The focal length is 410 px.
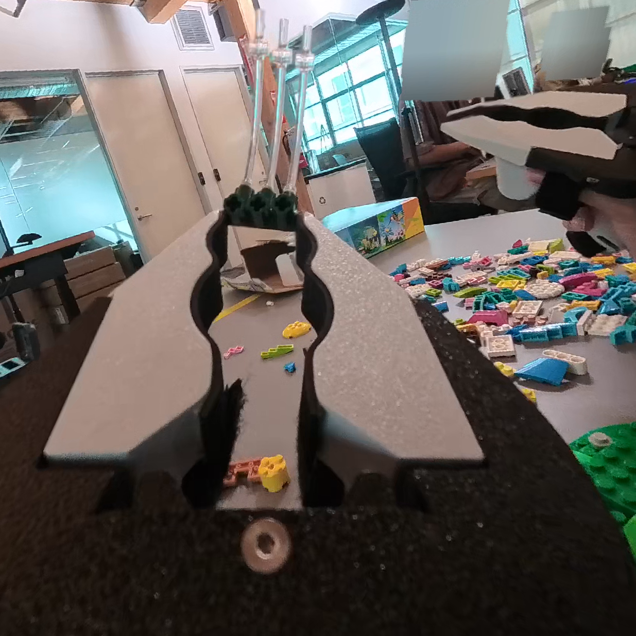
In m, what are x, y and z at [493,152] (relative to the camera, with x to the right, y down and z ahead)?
(0.113, -0.113, 0.280)

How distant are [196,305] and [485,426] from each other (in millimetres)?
60

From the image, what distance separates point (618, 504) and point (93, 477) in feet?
0.61

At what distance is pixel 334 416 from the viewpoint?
7.3 centimetres

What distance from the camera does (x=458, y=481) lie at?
2.68 inches

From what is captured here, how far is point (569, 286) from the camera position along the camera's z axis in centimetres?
37.6

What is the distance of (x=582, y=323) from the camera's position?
306 millimetres

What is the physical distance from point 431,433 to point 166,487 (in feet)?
0.14

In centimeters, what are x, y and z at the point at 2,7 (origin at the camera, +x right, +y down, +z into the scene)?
(-270.8, -266.2, 285.6)

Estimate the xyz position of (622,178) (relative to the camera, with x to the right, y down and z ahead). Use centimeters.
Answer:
(16.4, -8.0, 24.4)

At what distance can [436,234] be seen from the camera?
0.68 meters

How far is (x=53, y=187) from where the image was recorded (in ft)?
11.05

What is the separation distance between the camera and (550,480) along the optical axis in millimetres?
70

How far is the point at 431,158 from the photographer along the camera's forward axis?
1.93 m

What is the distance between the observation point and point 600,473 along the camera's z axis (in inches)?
7.62
